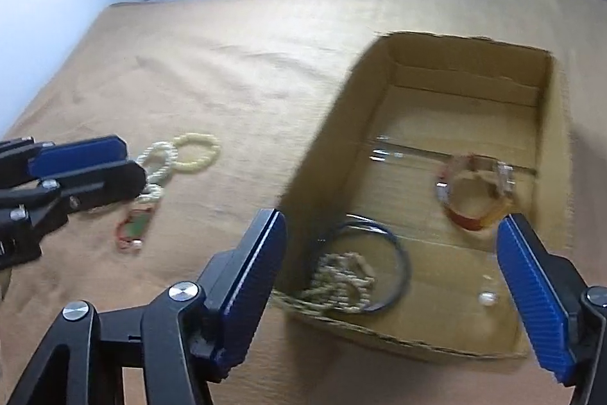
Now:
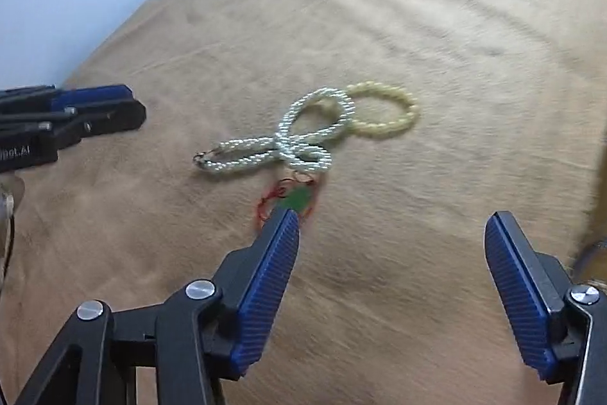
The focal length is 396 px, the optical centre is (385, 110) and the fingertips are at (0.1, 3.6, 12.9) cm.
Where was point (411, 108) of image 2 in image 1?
[214, 148]
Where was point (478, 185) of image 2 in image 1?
[254, 196]
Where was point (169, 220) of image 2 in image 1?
[64, 250]
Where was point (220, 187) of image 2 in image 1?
[95, 222]
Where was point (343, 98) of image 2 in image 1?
[170, 148]
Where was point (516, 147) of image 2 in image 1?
[284, 165]
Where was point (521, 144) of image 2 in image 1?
[289, 162]
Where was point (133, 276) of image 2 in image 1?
[45, 293]
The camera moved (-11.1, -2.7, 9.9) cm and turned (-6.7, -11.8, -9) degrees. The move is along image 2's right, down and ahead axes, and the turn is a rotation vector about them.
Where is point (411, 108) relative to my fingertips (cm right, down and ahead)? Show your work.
In image 1: (214, 148)
Lens distortion: too large to triangulate
Estimated depth: about 29.3 cm
Right of the camera = (x - centre x) * depth / focal length = (411 - 385) * 29.3 / 396 = 1.9 cm
Down from the camera = (y - centre y) * depth / focal length = (108 - 110) * 29.3 / 396 = -0.1 cm
From the fingertips = (right, down, depth) - fingertips = (1.9, -0.1, 29.3) - (0.1, 3.6, 12.9) = (1.8, -3.7, 16.4) cm
If I closed now, would that point be between the fingertips? no
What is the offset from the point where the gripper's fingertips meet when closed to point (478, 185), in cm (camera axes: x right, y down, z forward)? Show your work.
In image 1: (254, 196)
Lens distortion: too large to triangulate
Estimated depth: about 24.8 cm
Right of the camera: about 6.0 cm
Down from the camera: about 4.8 cm
From the fingertips = (right, down, depth) - fingertips = (6.0, 4.8, 24.8) - (0.1, 3.6, 12.9) = (5.9, 1.2, 11.9) cm
If I closed now, would that point be between the fingertips? no
